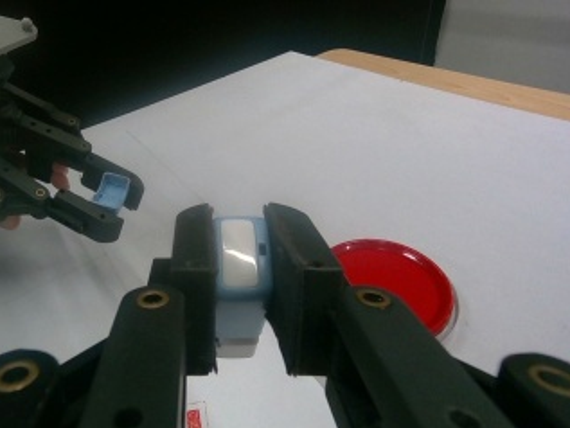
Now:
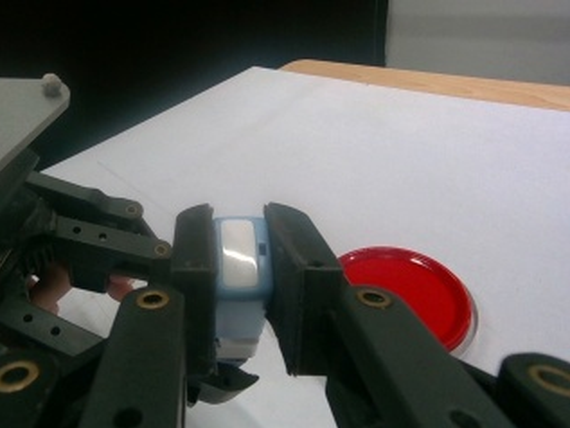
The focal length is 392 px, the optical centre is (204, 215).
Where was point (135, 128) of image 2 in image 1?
[165, 101]
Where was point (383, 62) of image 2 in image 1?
[432, 59]
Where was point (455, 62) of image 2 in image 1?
[510, 66]
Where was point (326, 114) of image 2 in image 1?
[353, 106]
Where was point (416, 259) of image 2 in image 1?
[408, 254]
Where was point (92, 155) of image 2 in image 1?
[121, 123]
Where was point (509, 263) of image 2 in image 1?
[503, 269]
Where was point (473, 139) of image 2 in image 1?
[496, 146]
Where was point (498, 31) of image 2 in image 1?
[564, 36]
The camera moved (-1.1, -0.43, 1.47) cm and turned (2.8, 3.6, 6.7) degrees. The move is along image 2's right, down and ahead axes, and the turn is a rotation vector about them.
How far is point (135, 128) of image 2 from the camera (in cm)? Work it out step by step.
Same point in image 1: (165, 101)
Lens distortion: small
Without the rotation = (165, 101) rotated by (-2.8, -3.6, -6.7) degrees = (129, 127)
Disparity in x = 129 - 135 = -6 px, too small to triangulate
Estimated depth: about 50.9 cm
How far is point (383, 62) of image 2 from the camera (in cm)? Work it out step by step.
Same point in image 1: (432, 59)
Lens distortion: small
Without the rotation = (432, 59) rotated by (-2.8, -3.6, -6.7) degrees = (379, 63)
Disparity in x = 379 - 383 = -4 px, too small to triangulate
Estimated depth: about 164.0 cm
